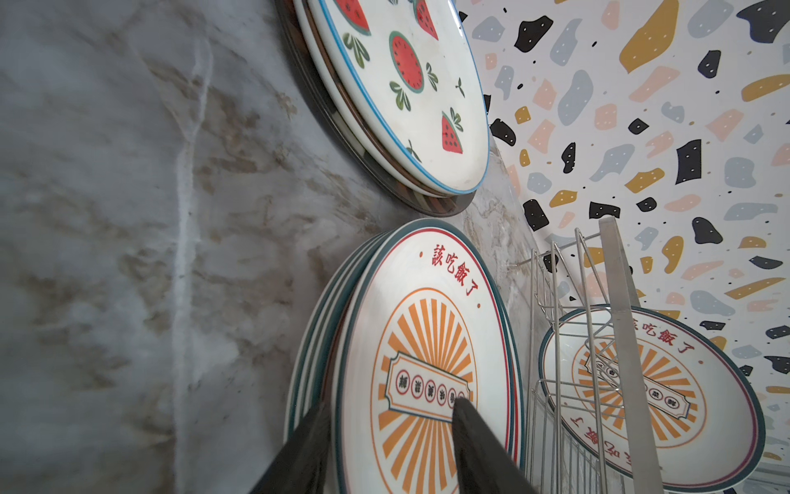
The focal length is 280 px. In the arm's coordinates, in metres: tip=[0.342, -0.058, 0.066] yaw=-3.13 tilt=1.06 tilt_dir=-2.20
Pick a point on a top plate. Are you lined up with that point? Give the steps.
Top plate: at (410, 79)
Spot straight below the gripper: (350, 412)
Gap right in the picture ~ 0.047 m
Gap up in the picture ~ 0.198 m
Picture right, in the arm's axes = (cos(yaw), sin(yaw)) = (cos(-3.13), sin(-3.13)) = (-1.000, -0.012)
Picture up, in the arm's axes = (-sin(yaw), cos(yaw)) = (0.012, -1.000)
Move = gap right * picture right + gap up * picture up = 0.047 * (-1.000, -0.012) + 0.198 * (0.012, -1.000) = (-0.045, -0.199) m
Goal = tip + move = (0.342, -0.058) + (-0.045, -0.199) = (0.297, -0.257) m
Length of the move = sqrt((-0.045)**2 + (-0.199)**2) = 0.204 m
Lined up (within 0.02 m)? 0.204 >= 0.02, so no
